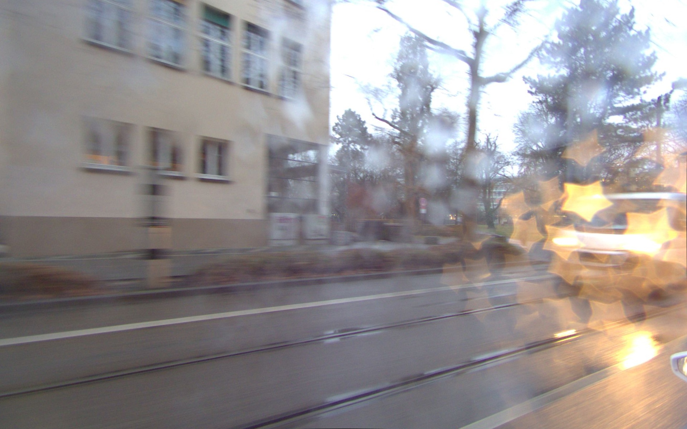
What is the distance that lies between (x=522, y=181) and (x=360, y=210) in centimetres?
1572

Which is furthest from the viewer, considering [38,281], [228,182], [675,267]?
[228,182]

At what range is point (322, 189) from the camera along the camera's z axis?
56.4 ft

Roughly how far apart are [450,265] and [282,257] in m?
5.07

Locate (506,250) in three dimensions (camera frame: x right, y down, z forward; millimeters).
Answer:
(5653, 1116, 12392)

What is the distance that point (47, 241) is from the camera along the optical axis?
405 inches

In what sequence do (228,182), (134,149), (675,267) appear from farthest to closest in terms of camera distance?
(228,182) → (134,149) → (675,267)

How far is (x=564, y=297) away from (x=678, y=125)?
26.5m

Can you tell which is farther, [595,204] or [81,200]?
[81,200]

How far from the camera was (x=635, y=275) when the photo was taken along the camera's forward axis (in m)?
7.23

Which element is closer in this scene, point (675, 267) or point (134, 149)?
point (675, 267)

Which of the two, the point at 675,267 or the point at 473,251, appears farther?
the point at 473,251

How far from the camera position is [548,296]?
819 cm

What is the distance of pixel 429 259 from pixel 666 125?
2691cm

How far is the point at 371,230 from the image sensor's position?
19.8 metres

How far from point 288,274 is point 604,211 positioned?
8518mm

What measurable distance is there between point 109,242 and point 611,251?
13.8 metres

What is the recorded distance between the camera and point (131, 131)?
38.3 ft

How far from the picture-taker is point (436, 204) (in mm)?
43961

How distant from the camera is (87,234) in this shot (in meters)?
10.9

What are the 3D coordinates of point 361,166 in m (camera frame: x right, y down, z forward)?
(2.33, -7.14, 51.90)

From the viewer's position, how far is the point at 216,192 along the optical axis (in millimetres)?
13608

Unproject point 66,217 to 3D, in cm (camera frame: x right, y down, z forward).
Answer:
(-836, 0, 1054)
